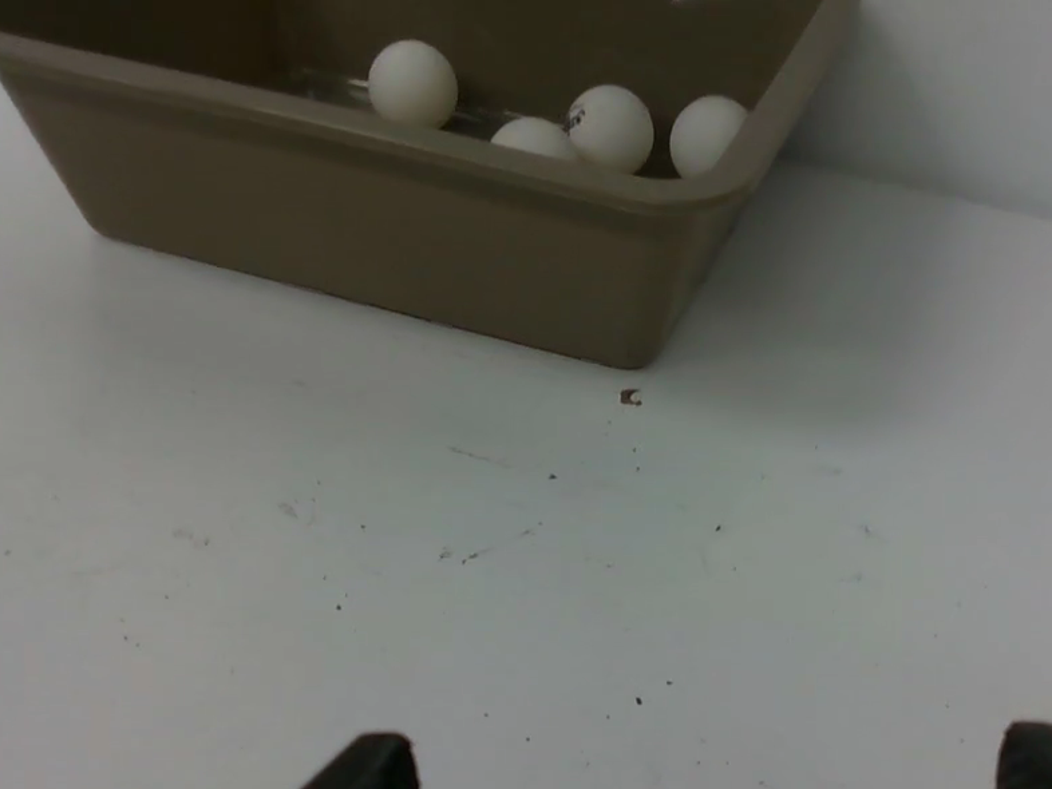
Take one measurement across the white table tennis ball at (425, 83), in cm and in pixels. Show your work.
Real size ~ 3.9 cm
Edges: (368, 75), (457, 89)
Size in the image = sqrt((457 - 368)**2 + (89 - 75)**2) = 90 px
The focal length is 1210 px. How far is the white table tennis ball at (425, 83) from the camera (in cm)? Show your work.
Depth = focal length * real size / size in the image = 1210 * 3.9 / 90 = 52.4 cm
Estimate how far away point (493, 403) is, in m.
0.439
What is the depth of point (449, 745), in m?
0.332
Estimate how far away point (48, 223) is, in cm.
50.0
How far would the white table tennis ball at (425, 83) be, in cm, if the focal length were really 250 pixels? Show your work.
Depth = focal length * real size / size in the image = 250 * 3.9 / 90 = 10.8 cm
